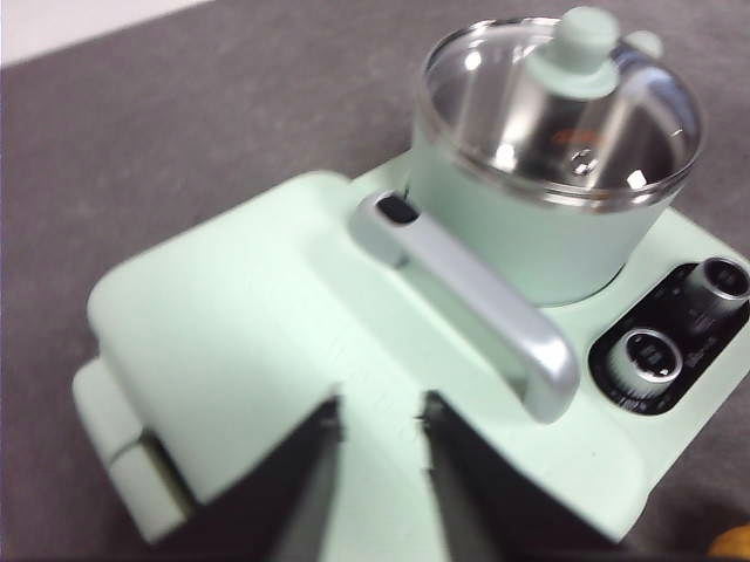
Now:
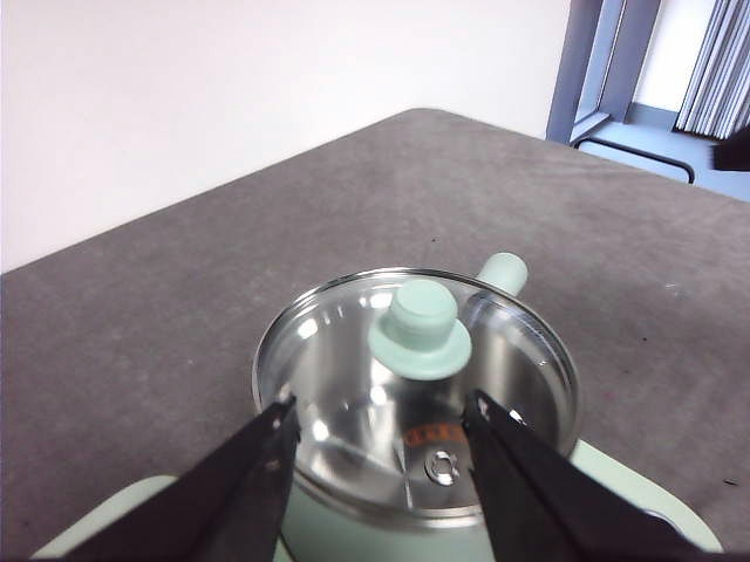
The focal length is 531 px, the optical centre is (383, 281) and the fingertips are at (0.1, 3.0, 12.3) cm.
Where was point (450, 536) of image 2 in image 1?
[565, 213]
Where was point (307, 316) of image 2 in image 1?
[475, 49]
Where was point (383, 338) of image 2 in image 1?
[542, 62]
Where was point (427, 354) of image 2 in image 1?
[578, 77]
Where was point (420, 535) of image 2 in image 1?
[547, 209]
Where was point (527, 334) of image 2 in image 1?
[653, 98]
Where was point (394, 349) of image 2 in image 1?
[550, 71]
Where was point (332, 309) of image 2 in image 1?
[491, 51]
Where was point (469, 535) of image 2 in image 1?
[577, 215]
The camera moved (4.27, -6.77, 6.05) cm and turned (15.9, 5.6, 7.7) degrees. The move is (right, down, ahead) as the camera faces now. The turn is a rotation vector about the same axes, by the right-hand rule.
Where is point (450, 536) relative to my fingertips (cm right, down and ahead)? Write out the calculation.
Match in image 1: (565, 213)
Lens distortion: small
Corrected for the turn = (565, 213) rotated by (-15.9, -5.6, -7.7) degrees = (508, 341)
Shift in y = 341 − 536 = -195 px
Pixels from centre = 341 − 281 = 60 px
Depth = (focal length × move down − pixels from centre × move ahead) ÷ shift = (531 × (-6.77) − 60 × 6.05) ÷ (-195) = (-3594.87 − 363) ÷ (-195) = -3957.87 ÷ (-195) = 20.3 cm
Right of the camera = (x − centre x) × depth ÷ focal length = (450 − 383) × 20.3 ÷ 531 = 2.6 cm
Down from the camera = (y − centre y) × depth ÷ focal length = (536 − 281) × 20.3 ÷ 531 = 9.7 cm
From the fingertips = (right, down, depth) − fingertips = (2.6, 9.7, 20.3) − (0.1, 3.0, 12.3) = (2.5, 6.7, 8.0) cm
Between the fingers? no
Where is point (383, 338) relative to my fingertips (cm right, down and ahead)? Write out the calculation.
Match in image 1: (542, 62)
Lens distortion: small
Corrected for the turn = (542, 62) rotated by (-15.9, -5.6, -7.7) degrees = (459, 209)
Shift in y = 209 − 338 = -129 px
Pixels from centre = 209 − 281 = -72 px
Depth = (focal length × move down − pixels from centre × move ahead) ÷ shift = (531 × (-6.77) − (-72) × 6.05) ÷ (-129) = (-3594.87 − (-435.6)) ÷ (-129) = -3159.27 ÷ (-129) = 24.5 cm
Right of the camera = (x − centre x) × depth ÷ focal length = (383 − 383) × 24.5 ÷ 531 = 0.0 cm
Down from the camera = (y − centre y) × depth ÷ focal length = (338 − 281) × 24.5 ÷ 531 = 2.6 cm
From the fingertips = (right, down, depth) − fingertips = (0.0, 2.6, 24.5) − (0.1, 3.0, 12.3) = (-0.1, -0.4, 12.2) cm
Between the fingers? no
